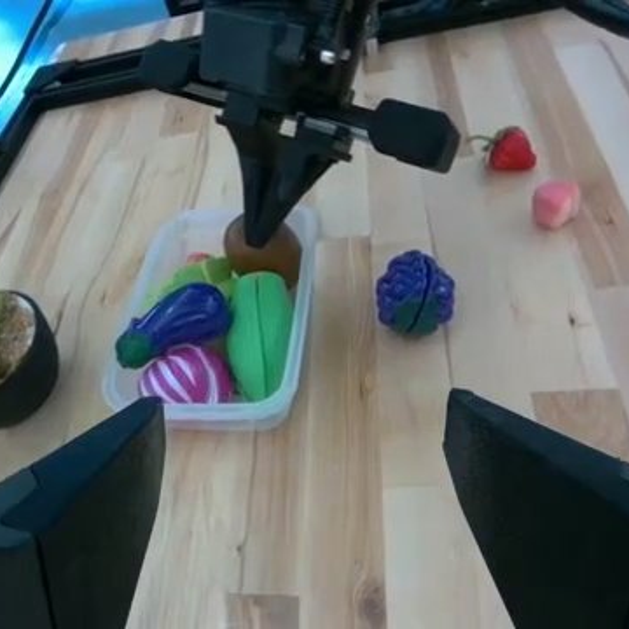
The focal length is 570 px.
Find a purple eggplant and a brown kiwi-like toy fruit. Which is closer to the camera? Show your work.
Purple eggplant: pixel (186, 317), depth: about 34.4 cm
Brown kiwi-like toy fruit: pixel (275, 259), depth: about 37.9 cm
Comparison: 34.4 < 37.9
Closer to the camera: purple eggplant
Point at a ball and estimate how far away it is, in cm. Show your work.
Pixel: (186, 376)
Edge pixels: (142, 373), (229, 373)
Size in the image = 229 - 142 = 87 px
True size: about 5.4 cm
Distance from the camera = focal length * true size / size in the image = 570 * 5.4 / 87 = 35.4 cm
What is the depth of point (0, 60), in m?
3.119
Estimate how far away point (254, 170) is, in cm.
33.7
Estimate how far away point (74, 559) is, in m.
0.067
